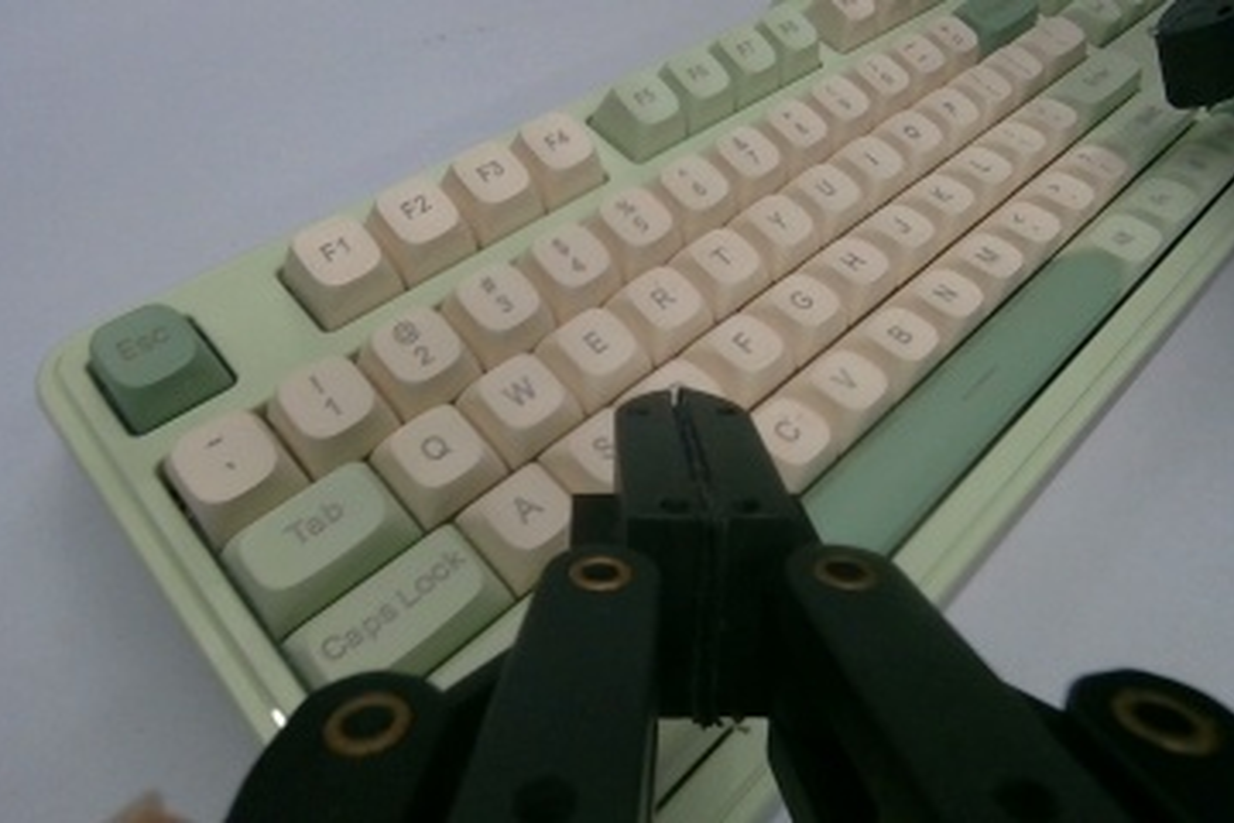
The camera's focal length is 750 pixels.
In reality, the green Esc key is 1.9 cm wide.
